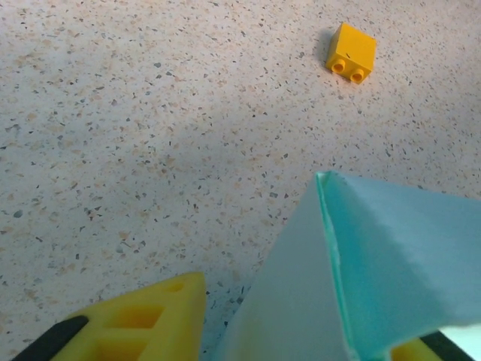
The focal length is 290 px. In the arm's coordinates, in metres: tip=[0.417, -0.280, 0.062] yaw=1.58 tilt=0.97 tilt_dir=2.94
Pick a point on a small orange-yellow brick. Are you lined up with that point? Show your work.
Small orange-yellow brick: at (350, 53)
Going straight down, the gripper lands at: (213, 299)
Error right in the picture ≈ 0.090 m
Error up in the picture ≈ 0.169 m
Picture right, in the arm's axes = (cos(yaw), sin(yaw)) = (cos(1.58), sin(1.58)) = (-0.009, 1.000)
Picture up, in the arm's axes = (-sin(yaw), cos(yaw)) = (-1.000, -0.009)
Move = error right × picture right + error up × picture up = 0.090 × (-0.009, 1.000) + 0.169 × (-1.000, -0.009) = (-0.170, 0.088) m
New position = tip + move = (0.417, -0.280) + (-0.170, 0.088) = (0.247, -0.192) m
Distance to move = √((-0.170)² + 0.088²) = 0.191 m
Lined up (within 0.02 m)? 0.191 ≥ 0.02, so no
